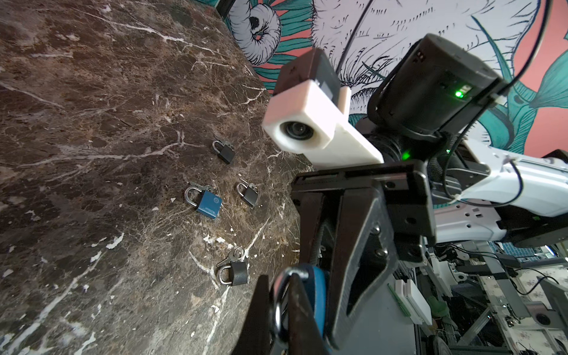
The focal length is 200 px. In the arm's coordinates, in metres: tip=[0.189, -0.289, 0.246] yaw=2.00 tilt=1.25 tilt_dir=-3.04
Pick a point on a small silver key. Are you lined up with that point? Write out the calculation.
Small silver key: at (235, 255)
Where the gripper would land, going straight down: (276, 286)
Offset right in the image ≈ 0.124 m, ignoring height (the point only appears left of the landing spot because of the viewpoint)
Offset up in the image ≈ 0.086 m
Image right, in the arm's axes = (cos(yaw), sin(yaw)) = (cos(2.00), sin(2.00)) = (-0.416, 0.909)
Image up, in the arm's axes = (-sin(yaw), cos(yaw)) = (-0.909, -0.416)
Move = offset right × image right + offset up × image up = 0.124 × (-0.416, 0.909) + 0.086 × (-0.909, -0.416) = (-0.130, 0.077) m
New position = tip + move = (0.189, -0.289) + (-0.130, 0.077) = (0.059, -0.212) m
Distance to move = √((-0.130)² + 0.077²) = 0.151 m
Lined up (within 0.02 m)? 0.151 ≥ 0.02, so no
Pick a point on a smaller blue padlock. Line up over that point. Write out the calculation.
Smaller blue padlock: at (210, 205)
Where the gripper would land, going straight down: (276, 286)
Offset right in the image ≈ 0.055 m, ignoring height (the point only appears left of the landing spot because of the viewpoint)
Offset up in the image ≈ 0.149 m
Image right, in the arm's axes = (cos(yaw), sin(yaw)) = (cos(2.00), sin(2.00)) = (-0.416, 0.909)
Image up, in the arm's axes = (-sin(yaw), cos(yaw)) = (-0.909, -0.416)
Move = offset right × image right + offset up × image up = 0.055 × (-0.416, 0.909) + 0.149 × (-0.909, -0.416) = (-0.158, -0.012) m
New position = tip + move = (0.189, -0.289) + (-0.158, -0.012) = (0.031, -0.301) m
Distance to move = √((-0.158)² + (-0.012)²) = 0.158 m
Already lined up (within 0.02 m)? 0.158 ≥ 0.02, so no
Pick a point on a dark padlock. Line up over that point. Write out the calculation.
Dark padlock: at (225, 153)
Where the gripper would land, going straight down: (276, 286)
Offset right in the image ≈ 0.065 m, ignoring height (the point only appears left of the landing spot because of the viewpoint)
Offset up in the image ≈ 0.265 m
Image right, in the arm's axes = (cos(yaw), sin(yaw)) = (cos(2.00), sin(2.00)) = (-0.416, 0.909)
Image up, in the arm's axes = (-sin(yaw), cos(yaw)) = (-0.909, -0.416)
Move = offset right × image right + offset up × image up = 0.065 × (-0.416, 0.909) + 0.265 × (-0.909, -0.416) = (-0.268, -0.051) m
New position = tip + move = (0.189, -0.289) + (-0.268, -0.051) = (-0.079, -0.340) m
Distance to move = √((-0.268)² + (-0.051)²) = 0.273 m
Already lined up (within 0.02 m)? 0.273 ≥ 0.02, so no
